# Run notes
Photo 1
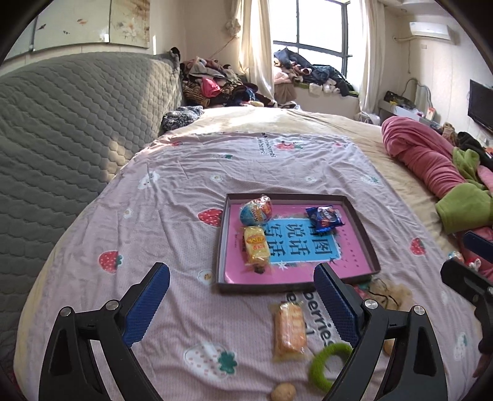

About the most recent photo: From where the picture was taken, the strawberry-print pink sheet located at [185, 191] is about 499 mm away.
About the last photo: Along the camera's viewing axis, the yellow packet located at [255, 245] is 338 mm out.
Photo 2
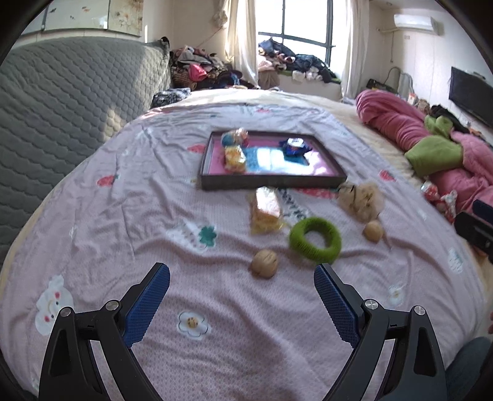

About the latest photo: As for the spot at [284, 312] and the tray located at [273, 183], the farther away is the tray located at [273, 183].
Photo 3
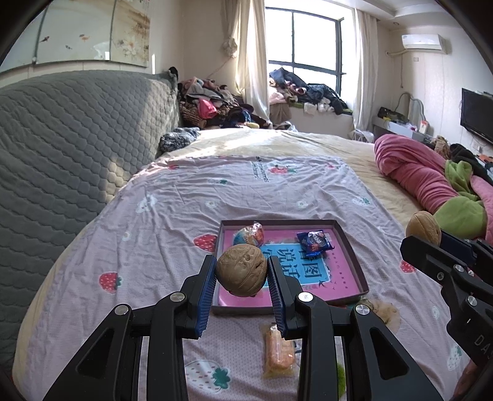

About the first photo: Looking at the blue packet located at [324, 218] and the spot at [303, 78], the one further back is the spot at [303, 78].
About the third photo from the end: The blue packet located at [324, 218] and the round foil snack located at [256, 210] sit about 151 mm from each other.
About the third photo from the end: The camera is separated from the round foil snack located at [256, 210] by 377 mm.
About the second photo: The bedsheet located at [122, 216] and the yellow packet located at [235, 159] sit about 251 mm from each other.
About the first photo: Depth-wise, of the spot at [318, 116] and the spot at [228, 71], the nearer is the spot at [318, 116].
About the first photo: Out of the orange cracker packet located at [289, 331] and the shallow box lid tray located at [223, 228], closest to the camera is the orange cracker packet.
